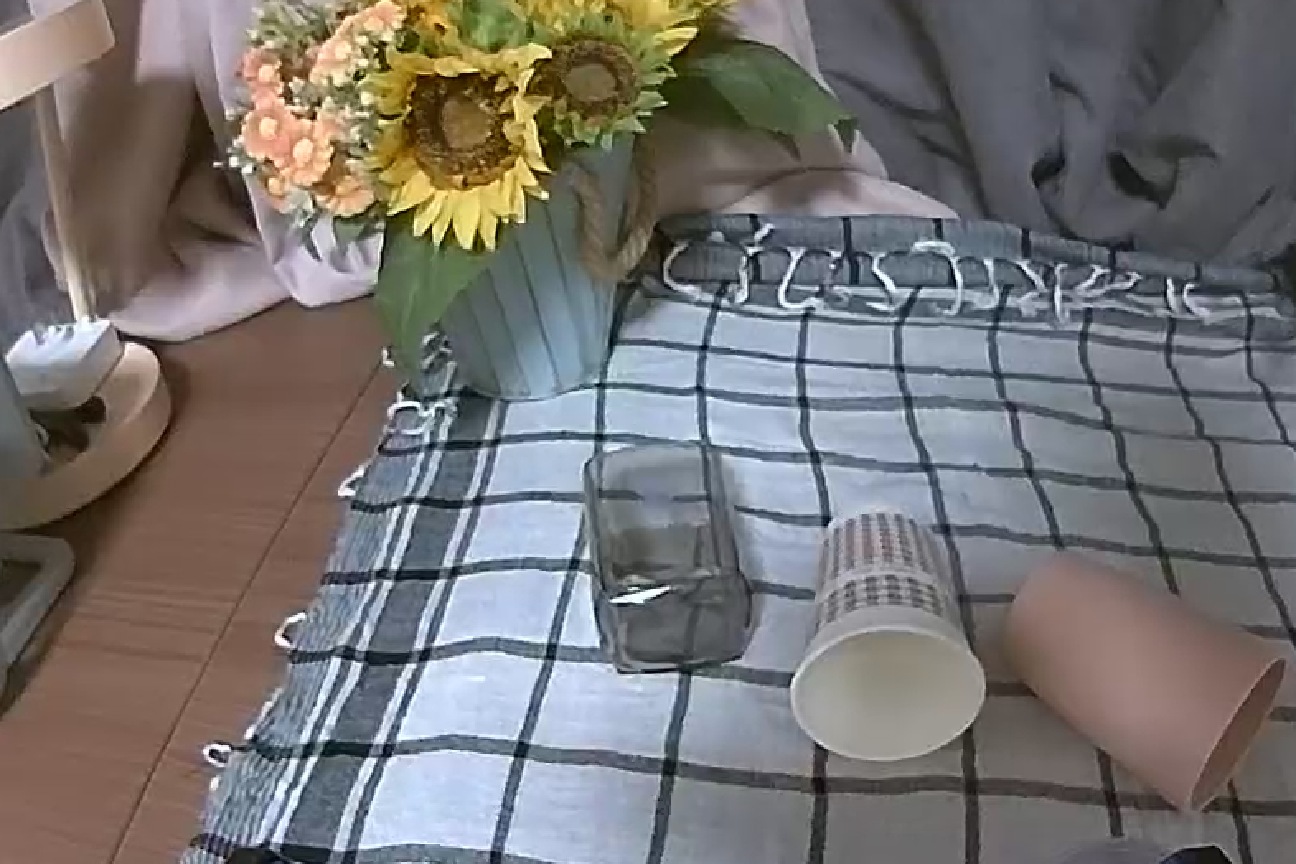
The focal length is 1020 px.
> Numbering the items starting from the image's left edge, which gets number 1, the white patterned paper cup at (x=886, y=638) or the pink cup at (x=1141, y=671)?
the white patterned paper cup
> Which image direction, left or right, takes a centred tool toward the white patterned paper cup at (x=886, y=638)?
right
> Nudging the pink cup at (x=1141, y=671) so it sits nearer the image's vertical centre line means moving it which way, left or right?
left
